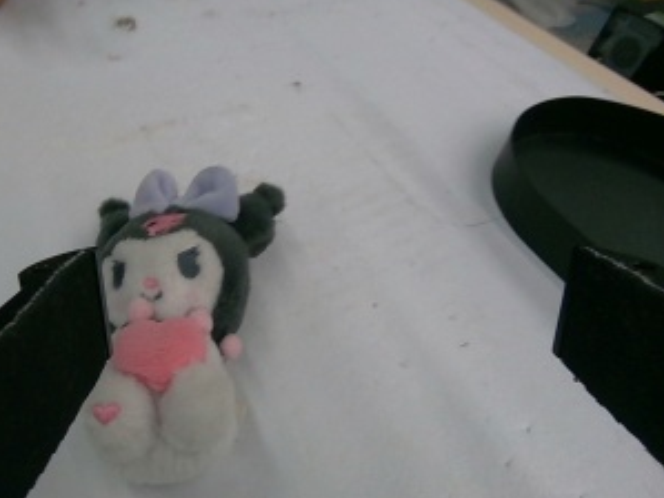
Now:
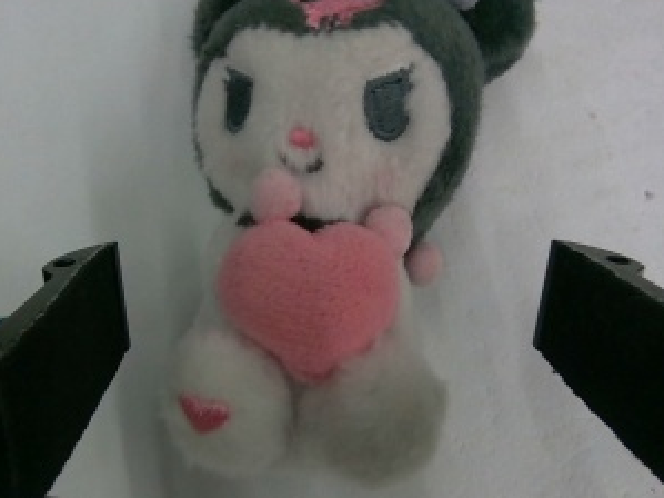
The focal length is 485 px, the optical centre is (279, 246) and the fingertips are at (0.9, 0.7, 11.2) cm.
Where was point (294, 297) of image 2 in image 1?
[146, 345]
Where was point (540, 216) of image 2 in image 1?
[315, 326]
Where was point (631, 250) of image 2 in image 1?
[371, 336]
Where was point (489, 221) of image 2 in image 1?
[286, 333]
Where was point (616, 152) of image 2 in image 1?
[352, 285]
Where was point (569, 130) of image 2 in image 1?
[324, 277]
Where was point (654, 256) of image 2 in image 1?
[383, 337]
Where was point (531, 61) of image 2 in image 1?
[296, 245]
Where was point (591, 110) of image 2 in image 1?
[335, 266]
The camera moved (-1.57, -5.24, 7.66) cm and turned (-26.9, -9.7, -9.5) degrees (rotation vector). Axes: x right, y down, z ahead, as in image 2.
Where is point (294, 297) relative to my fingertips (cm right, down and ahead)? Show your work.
Same point in image 1: (146, 345)
Lens distortion: small
Corrected for the turn = (146, 345) rotated by (26.9, 9.7, 9.5) degrees = (235, 97)
Shift in y = 97 − 297 = -200 px
Pixels from centre = 97 − 246 = -149 px
Depth = (focal length × move down − pixels from centre × move ahead) / shift = (485 × (-5.24) − (-149) × 7.66) / (-200) = (-2541.4 − (-1141.34)) / (-200) = -1400.06 / (-200) = 7.0 cm
Right of the camera = (x − centre x) × depth / focal length = (294 − 279) × 7.0 / 485 = 0.2 cm
Down from the camera = (y − centre y) × depth / focal length = (297 − 246) × 7.0 / 485 = 0.7 cm
From the fingertips = (right, down, depth) − fingertips = (0.2, 0.7, 7.0) − (0.9, 0.7, 11.2) = (-0.7, 0.0, -4.2) cm
Would the fingertips close on that exact spot? maybe
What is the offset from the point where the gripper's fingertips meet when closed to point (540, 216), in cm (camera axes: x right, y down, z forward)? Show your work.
Same point in image 1: (315, 326)
Lens distortion: small
Corrected for the turn = (315, 326) rotated by (26.9, 9.7, 9.5) degrees = (408, 105)
Shift in x = 408 − 540 = -132 px
Pixels from centre = 408 − 279 = 129 px
Depth = (focal length × move right − pixels from centre × move ahead) / shift = (485 × (-1.57) − 129 × 7.66) / (-132) = (-761.45 − 988.14) / (-132) = -1749.59 / (-132) = 13.3 cm
Right of the camera = (x − centre x) × depth / focal length = (540 − 279) × 13.3 / 485 = 7.2 cm
Down from the camera = (y − centre y) × depth / focal length = (216 − 246) × 13.3 / 485 = -0.8 cm
From the fingertips = (right, down, depth) − fingertips = (7.2, -0.8, 13.3) − (0.9, 0.7, 11.2) = (6.3, -1.5, 2.1) cm
Would the fingertips close on that exact spot? no
